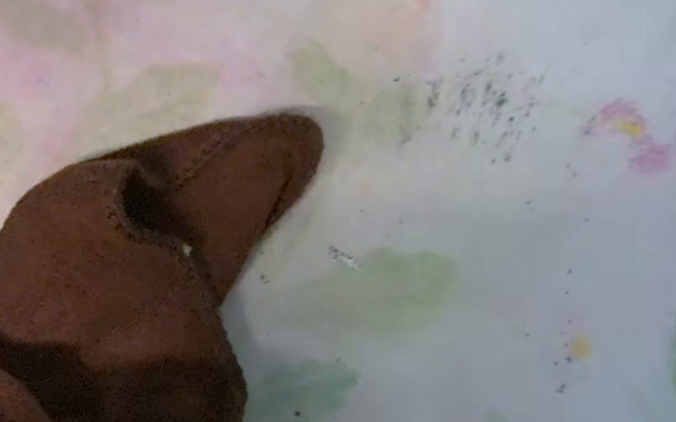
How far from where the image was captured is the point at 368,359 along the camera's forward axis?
20.4 centimetres

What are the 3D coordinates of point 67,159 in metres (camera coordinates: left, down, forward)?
(0.097, -0.019, 0.195)

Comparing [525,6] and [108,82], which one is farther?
[525,6]

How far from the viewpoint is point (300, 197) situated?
20.9cm

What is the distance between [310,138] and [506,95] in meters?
0.072

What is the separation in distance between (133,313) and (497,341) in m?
0.124

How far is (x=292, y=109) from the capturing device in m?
0.216

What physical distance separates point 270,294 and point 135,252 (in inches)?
2.01

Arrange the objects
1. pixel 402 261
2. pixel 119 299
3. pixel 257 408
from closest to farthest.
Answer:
pixel 119 299 < pixel 257 408 < pixel 402 261

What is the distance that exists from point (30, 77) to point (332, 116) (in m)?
0.112

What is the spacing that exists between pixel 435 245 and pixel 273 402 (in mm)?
76

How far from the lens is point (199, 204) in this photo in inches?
7.57

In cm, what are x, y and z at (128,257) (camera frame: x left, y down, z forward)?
(6.5, 1.3, 17.2)

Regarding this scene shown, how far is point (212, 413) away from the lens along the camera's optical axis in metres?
0.176

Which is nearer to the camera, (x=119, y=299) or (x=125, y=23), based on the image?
(x=119, y=299)

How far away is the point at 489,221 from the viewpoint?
0.733 feet

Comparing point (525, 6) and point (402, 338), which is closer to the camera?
point (402, 338)

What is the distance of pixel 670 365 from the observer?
22.6cm

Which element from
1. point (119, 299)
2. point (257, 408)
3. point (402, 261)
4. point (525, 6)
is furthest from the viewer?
point (525, 6)

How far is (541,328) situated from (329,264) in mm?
73

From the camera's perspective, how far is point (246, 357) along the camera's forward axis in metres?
0.195

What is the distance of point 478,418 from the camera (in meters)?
0.208

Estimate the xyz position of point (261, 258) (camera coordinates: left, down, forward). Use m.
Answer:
(0.027, 0.016, 0.203)
